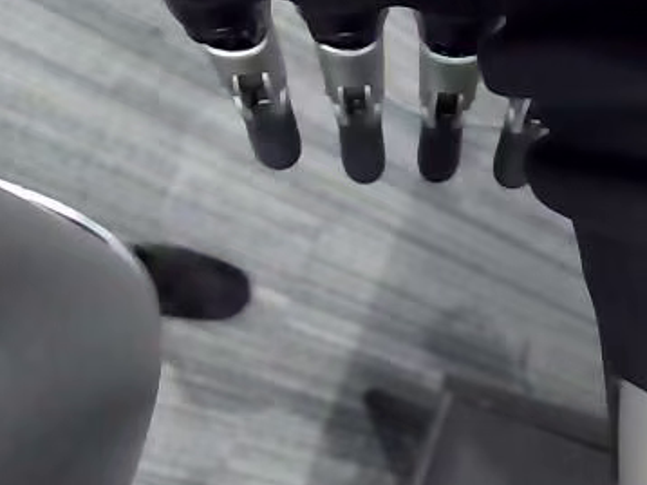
What's the z-distance of point 539,328 from the camera?
The distance between the lens and point 539,328 is 75.1 cm.
hey which is further back, point 324,259 or point 640,364
Between point 640,364 and point 324,259, the one that lies farther from the camera is point 324,259.
Find the real distance, not the image one, between point 324,259 and point 539,328.
Measured in 3D, the distance from point 324,259 to point 539,328 is 33.5 cm.
How far is point 226,133 from where the picture was taken?
The camera sees point 226,133 at a depth of 65.6 cm.
i need the depth for point 402,93
From the viewpoint of this photo, point 402,93 is 72.2 cm away.
dist point 505,214 to point 640,364?
The segment joining point 505,214 and point 640,364 has a length of 72.2 cm.
Roughly how far is point 226,133 from point 402,93 in the actual scene?
The direct distance between point 226,133 and point 402,93 works out to 23.1 cm.
Along the viewing direction, how far away is point 423,368?
Measured from the camera, point 423,368 is 70.1 cm away.
